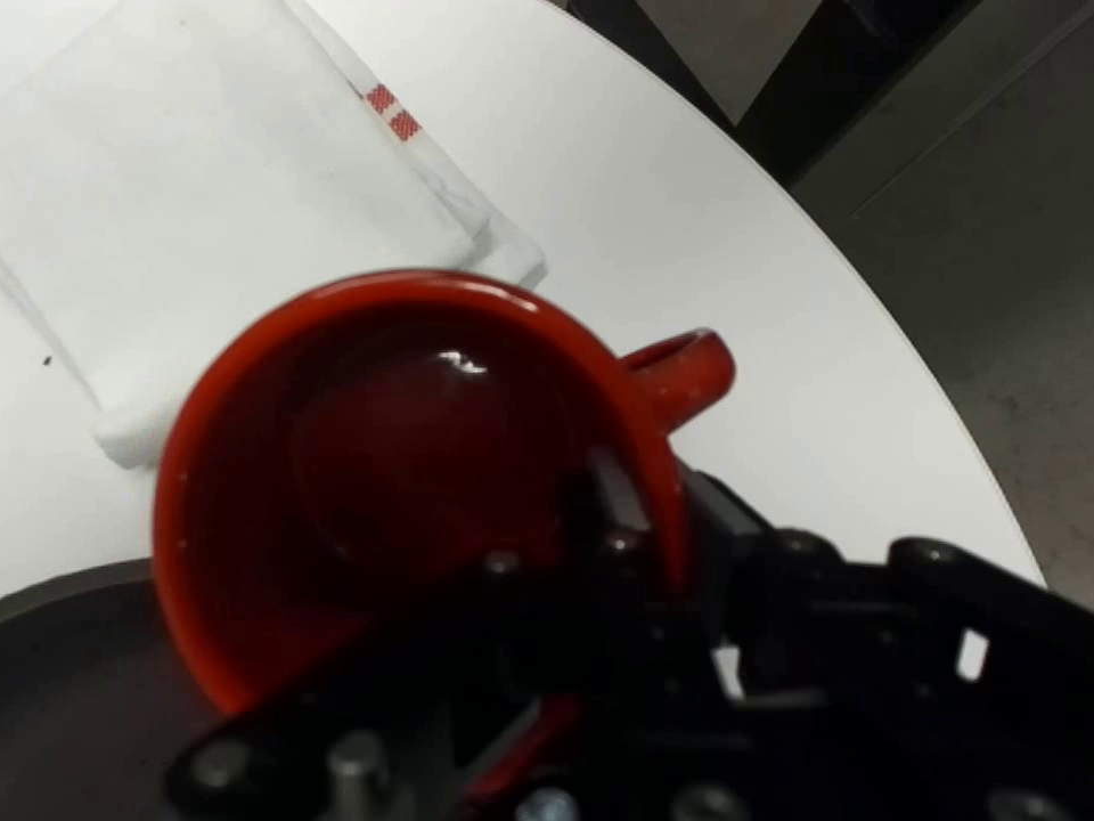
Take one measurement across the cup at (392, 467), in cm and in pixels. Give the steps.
True span ≈ 12.6 cm
Opposite edges: (154, 533), (734, 373)
Apparent span = √((734 − 154)² + (533 − 373)²) = 602 px
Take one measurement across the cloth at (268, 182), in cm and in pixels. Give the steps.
True span ≈ 15.5 cm
Opposite edges: (42, 332), (395, 98)
Apparent span = √((395 − 42)² + (332 − 98)²) = 424 px
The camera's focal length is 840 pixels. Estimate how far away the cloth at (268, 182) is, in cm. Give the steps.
Distance from the camera = focal length × true span / apparent span = 840 × 15.5 / 424 = 30.7 cm
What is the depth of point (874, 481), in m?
0.306
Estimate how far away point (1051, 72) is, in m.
1.098
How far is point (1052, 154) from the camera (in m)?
1.079
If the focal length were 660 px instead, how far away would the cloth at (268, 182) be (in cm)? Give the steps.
Distance from the camera = focal length × true span / apparent span = 660 × 15.5 / 424 = 24.1 cm
